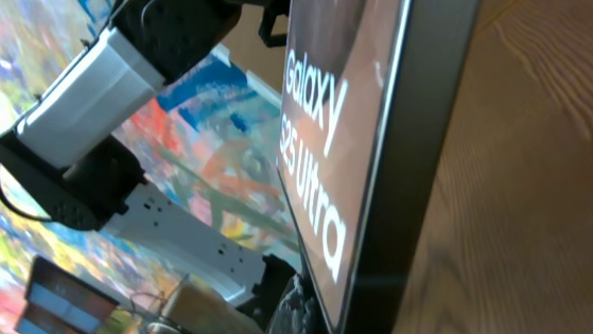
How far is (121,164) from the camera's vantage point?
0.407 meters

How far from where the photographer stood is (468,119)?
575 mm

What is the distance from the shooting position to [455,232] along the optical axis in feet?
1.476

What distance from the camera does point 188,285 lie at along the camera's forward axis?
1588 mm

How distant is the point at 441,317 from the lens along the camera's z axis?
38.9cm

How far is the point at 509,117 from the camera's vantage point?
49.5 centimetres

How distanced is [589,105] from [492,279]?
0.241 meters

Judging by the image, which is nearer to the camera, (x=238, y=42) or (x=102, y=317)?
(x=238, y=42)

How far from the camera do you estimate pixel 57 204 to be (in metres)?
0.358

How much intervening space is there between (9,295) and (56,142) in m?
2.424

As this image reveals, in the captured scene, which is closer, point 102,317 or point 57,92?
point 57,92

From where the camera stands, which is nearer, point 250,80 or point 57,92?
point 57,92

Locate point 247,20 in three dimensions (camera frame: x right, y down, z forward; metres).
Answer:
(-0.114, -0.347, 0.826)

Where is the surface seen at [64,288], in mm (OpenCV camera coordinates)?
(-956, 504, 1437)

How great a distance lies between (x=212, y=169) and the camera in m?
1.151

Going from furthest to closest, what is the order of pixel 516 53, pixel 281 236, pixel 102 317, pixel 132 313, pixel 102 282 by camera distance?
pixel 102 282 → pixel 132 313 → pixel 102 317 → pixel 281 236 → pixel 516 53

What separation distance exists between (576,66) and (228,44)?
0.712m

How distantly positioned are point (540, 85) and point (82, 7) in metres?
1.031

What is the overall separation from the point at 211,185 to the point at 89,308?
84.1cm

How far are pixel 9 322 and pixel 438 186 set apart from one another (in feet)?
9.721

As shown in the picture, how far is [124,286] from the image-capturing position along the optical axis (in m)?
1.775

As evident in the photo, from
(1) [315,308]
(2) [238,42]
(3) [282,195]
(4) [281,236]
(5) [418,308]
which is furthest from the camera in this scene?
(4) [281,236]

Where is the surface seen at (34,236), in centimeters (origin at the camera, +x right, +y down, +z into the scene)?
(-122.9, 33.0, 164.6)
